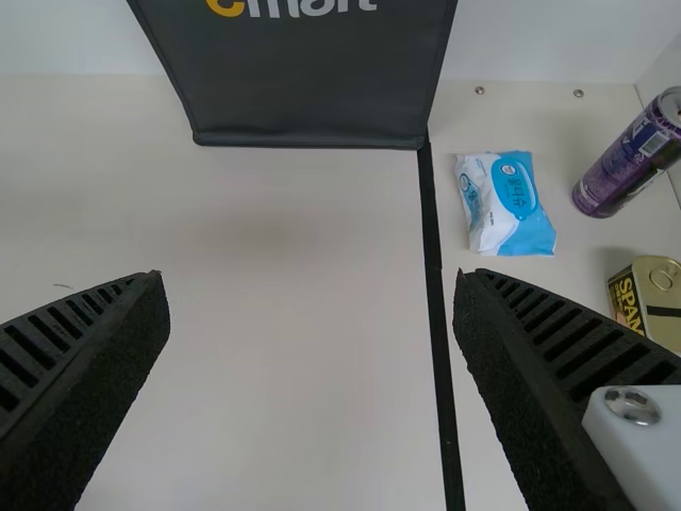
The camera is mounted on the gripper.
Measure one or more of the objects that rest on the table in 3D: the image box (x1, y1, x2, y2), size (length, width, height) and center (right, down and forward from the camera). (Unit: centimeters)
blue and white packet: [455, 151, 557, 257]; [12.3, 8.7, 5.7]; [18.2, -5.6, 47.2] cm

